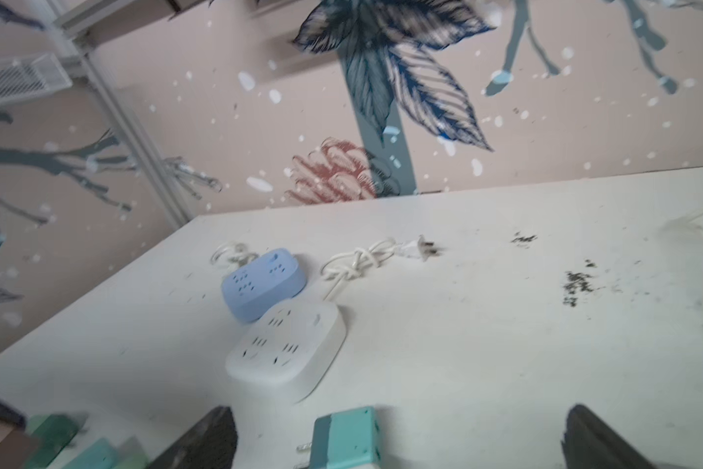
If the end effector should aim straight at the two-tone teal plug located at (343,447), what in-plane move is needed?
(a) right: 3.6 centimeters, down: 13.6 centimeters (b) right: 3.6 centimeters, up: 13.6 centimeters (c) left: 3.6 centimeters, up: 13.6 centimeters (d) left: 3.6 centimeters, down: 13.6 centimeters
d
What's the approach distance from the fingertips to the blue socket block located at (268,280)?
(a) 16.7 centimeters (b) 52.0 centimeters (c) 29.4 centimeters (d) 9.4 centimeters
c
Tell me how much farther the gripper must advance to line up with the two-tone teal plug located at (343,447).
(a) 5.2 centimeters (b) 7.8 centimeters (c) 3.5 centimeters (d) 2.4 centimeters
b
